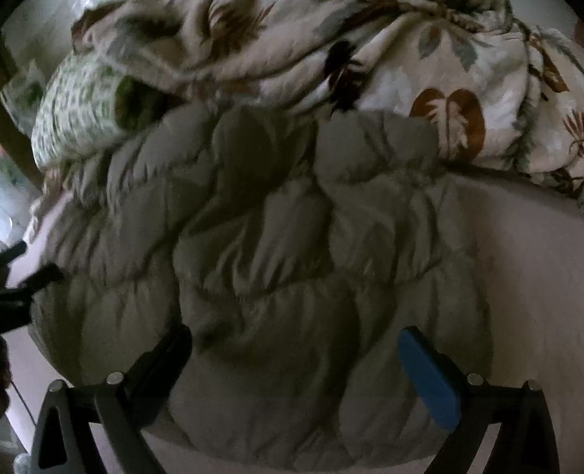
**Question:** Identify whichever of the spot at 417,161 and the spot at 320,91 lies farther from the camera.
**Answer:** the spot at 320,91

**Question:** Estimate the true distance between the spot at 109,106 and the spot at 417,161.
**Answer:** about 40.6 centimetres

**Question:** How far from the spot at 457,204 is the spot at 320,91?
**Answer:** about 22.0 centimetres

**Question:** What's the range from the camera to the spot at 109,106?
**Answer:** about 25.9 centimetres

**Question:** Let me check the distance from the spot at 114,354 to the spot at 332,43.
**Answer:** about 39.2 centimetres

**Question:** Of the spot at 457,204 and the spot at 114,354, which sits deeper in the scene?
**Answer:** the spot at 457,204

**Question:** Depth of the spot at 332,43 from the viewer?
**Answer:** about 24.4 centimetres

